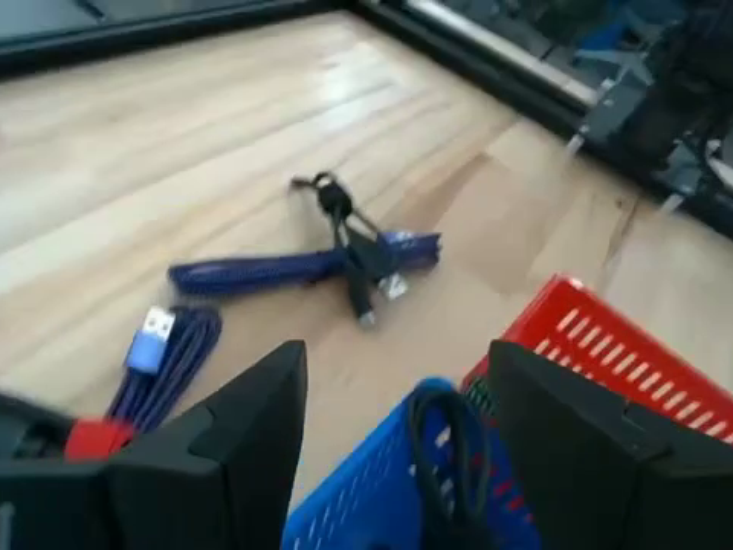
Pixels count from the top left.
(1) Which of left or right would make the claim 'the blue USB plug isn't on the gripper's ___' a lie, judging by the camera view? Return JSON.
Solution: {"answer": "left"}
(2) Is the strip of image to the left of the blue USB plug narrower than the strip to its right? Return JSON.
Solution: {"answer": "yes"}
